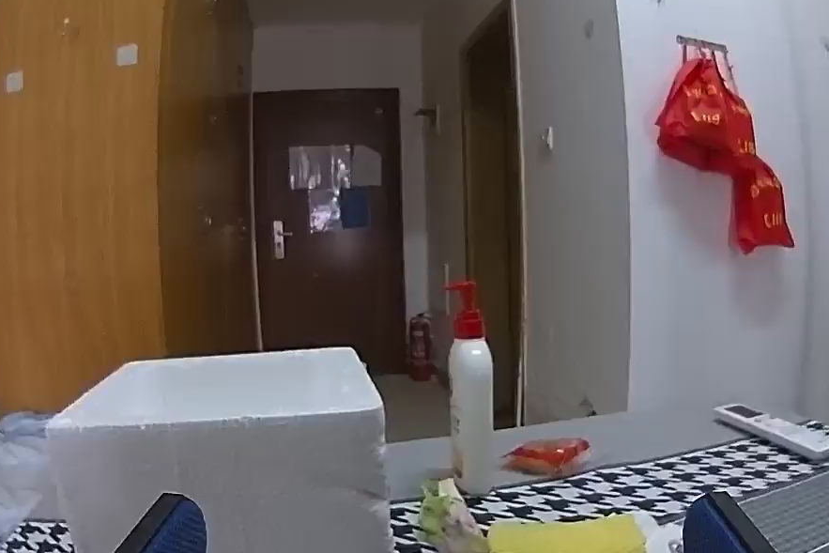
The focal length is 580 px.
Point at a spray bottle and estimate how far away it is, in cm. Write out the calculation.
Location: (472, 392)
Edge pixels: (467, 281), (474, 495)
Size in the image = sqrt((474 - 467)**2 + (495 - 281)**2) = 214 px
True size ~ 20.1 cm
Distance = focal length * true size / size in the image = 580 * 20.1 / 214 = 54.5 cm
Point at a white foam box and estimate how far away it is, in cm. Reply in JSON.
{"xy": [268, 438], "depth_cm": 26.4}
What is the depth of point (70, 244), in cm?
129.8
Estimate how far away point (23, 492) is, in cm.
97.0
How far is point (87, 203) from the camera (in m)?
1.294
